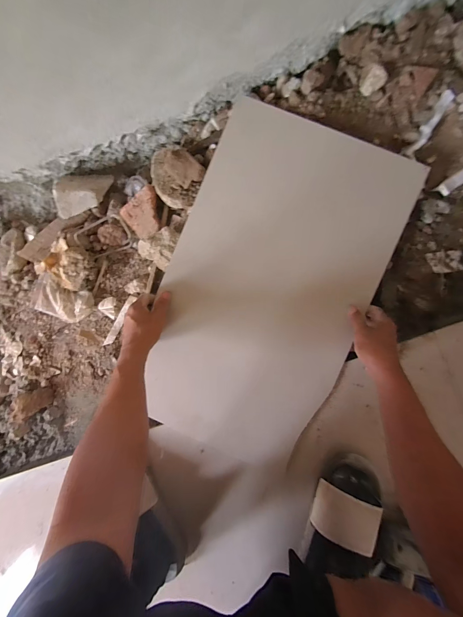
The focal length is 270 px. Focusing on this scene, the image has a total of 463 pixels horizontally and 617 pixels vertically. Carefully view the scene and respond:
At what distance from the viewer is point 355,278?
456 mm

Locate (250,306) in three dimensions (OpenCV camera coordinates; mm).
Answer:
(36, -3, 493)

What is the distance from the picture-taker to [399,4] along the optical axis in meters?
0.42

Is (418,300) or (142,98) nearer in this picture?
(142,98)

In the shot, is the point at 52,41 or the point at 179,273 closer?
the point at 52,41

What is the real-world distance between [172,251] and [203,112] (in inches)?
10.11

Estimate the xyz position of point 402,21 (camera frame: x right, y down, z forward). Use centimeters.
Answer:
(28.1, -47.1, 43.6)

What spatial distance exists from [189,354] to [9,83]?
17.71 inches

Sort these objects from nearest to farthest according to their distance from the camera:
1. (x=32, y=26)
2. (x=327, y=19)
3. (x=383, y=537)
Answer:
(x=32, y=26) < (x=327, y=19) < (x=383, y=537)

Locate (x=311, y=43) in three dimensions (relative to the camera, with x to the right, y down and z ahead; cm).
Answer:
(12.8, -42.3, 42.4)

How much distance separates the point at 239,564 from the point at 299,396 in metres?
0.36

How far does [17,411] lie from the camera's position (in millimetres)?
534

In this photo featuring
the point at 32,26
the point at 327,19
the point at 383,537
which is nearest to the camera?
the point at 32,26

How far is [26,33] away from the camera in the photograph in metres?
0.28

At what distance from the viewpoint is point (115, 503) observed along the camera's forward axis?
275 mm

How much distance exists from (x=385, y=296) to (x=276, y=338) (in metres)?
0.21

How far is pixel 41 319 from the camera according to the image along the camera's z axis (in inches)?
22.14

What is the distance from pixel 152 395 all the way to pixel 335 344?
0.35 m

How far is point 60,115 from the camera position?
15.35 inches

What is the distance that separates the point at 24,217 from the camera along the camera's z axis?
0.57m

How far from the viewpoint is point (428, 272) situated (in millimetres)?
465

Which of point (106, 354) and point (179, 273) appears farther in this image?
point (106, 354)

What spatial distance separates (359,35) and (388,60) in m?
0.06
